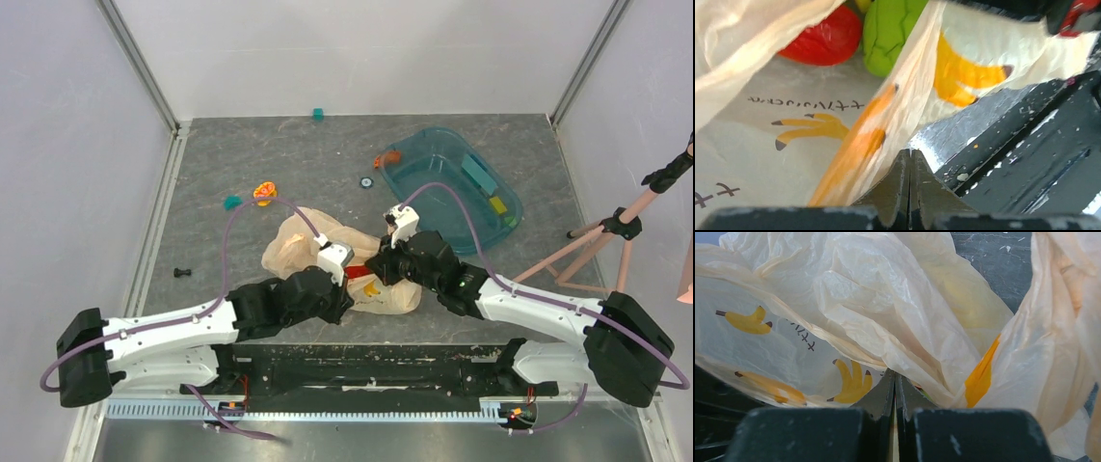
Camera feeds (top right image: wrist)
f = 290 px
Would you say the red-orange oval fruit @ [821, 34] is behind pixel [850, 87], depth-wise, from the camera's view? Answer yes or no.
No.
Would you say the green ball-like fruit @ [891, 28] is behind pixel [1032, 106], depth-wise, from the camera's view? Answer yes or no.
No.
Would you say pixel [1035, 55] is behind pixel [1024, 94], depth-wise, from the camera's view? Answer yes or no.
No.
Report the depth value at pixel [1042, 74]. Measure in centimetres.
14.4cm.
Say how far the green ball-like fruit @ [891, 28] is from pixel [1042, 74]. Measure in centimetres.
10.3cm.
